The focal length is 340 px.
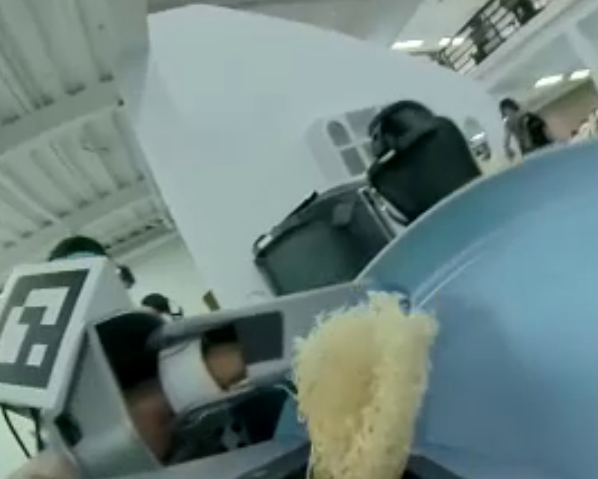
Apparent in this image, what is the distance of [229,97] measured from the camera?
9.306 feet

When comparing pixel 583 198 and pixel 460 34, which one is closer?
pixel 583 198

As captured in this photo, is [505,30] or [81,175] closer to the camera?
[81,175]

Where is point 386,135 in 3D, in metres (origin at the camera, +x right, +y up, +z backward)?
(0.300, 0.374, -1.153)

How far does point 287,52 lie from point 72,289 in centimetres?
359.8

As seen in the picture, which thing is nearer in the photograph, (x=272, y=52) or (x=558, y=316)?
(x=558, y=316)

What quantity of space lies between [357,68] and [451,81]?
4.642ft

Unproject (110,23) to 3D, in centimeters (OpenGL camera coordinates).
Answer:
(-102.1, 113.6, -158.1)

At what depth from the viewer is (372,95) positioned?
130.61 inches

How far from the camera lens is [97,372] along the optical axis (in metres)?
0.109

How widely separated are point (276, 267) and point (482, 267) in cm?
152.9

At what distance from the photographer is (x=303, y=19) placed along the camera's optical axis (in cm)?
641.1

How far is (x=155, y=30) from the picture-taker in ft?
9.473

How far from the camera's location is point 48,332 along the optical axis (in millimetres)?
115

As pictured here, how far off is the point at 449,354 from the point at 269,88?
319.1 cm

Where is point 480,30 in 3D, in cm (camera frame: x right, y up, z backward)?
(336.5, 420.7, -550.4)

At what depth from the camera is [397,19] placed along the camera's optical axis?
20.678 ft

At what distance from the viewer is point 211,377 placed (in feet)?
0.399

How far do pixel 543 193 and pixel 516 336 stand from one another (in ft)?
0.214

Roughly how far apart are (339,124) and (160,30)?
1.914m

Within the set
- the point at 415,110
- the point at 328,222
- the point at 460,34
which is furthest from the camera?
the point at 460,34

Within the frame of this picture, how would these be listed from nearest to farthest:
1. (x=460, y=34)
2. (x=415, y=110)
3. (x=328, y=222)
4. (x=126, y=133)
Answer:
(x=415, y=110) → (x=328, y=222) → (x=126, y=133) → (x=460, y=34)

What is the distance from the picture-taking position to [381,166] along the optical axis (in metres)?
1.273
